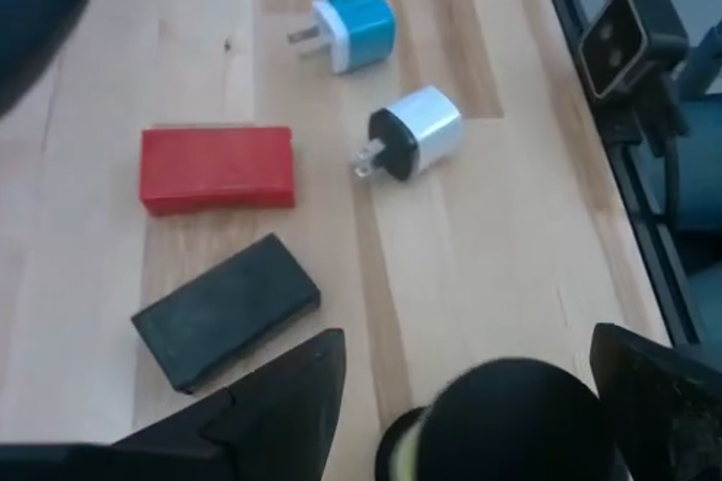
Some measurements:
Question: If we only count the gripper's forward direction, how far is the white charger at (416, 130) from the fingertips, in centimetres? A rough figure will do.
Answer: 12 cm

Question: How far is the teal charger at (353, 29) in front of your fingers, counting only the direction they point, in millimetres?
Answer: 158 mm

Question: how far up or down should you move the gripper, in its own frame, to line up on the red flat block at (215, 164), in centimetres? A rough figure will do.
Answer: 3 cm up

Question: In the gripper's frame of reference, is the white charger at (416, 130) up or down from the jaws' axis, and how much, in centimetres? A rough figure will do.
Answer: 4 cm up

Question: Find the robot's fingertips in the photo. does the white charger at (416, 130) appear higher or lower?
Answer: higher

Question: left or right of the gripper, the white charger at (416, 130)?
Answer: left

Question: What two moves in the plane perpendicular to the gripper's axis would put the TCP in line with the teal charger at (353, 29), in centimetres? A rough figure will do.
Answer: 5 cm left; 9 cm up

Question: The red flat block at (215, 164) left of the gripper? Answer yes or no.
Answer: yes

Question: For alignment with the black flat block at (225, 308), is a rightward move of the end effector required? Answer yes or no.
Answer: no

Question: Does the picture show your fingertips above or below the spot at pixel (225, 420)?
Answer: above

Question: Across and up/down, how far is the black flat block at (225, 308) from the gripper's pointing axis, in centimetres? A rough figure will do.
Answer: 9 cm left; 2 cm down

